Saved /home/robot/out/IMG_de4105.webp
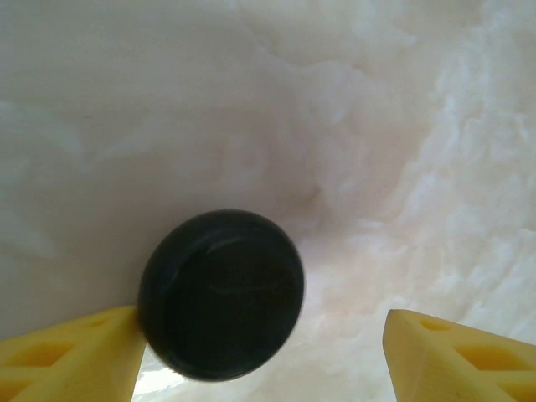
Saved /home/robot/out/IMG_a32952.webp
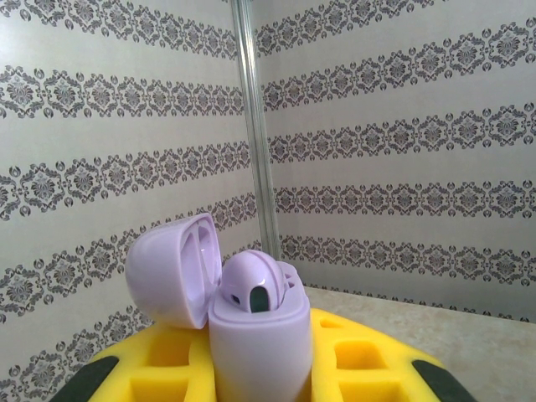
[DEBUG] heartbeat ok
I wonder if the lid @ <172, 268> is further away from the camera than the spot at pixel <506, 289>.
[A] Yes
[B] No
B
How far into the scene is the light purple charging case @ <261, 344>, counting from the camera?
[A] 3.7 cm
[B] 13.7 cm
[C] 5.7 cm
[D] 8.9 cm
C
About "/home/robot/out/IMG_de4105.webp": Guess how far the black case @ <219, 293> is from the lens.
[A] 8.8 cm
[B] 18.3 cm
A
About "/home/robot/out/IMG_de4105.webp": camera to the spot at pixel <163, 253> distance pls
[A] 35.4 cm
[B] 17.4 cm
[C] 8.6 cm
C
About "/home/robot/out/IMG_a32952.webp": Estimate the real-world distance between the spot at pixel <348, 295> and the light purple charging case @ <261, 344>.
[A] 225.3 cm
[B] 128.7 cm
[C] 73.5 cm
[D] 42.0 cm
C
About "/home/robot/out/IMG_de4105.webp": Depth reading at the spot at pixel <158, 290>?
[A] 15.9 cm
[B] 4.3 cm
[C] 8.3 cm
C
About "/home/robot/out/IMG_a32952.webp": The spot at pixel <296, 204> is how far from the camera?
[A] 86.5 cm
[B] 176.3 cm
A
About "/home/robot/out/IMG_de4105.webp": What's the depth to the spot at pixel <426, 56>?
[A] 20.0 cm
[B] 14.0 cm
B
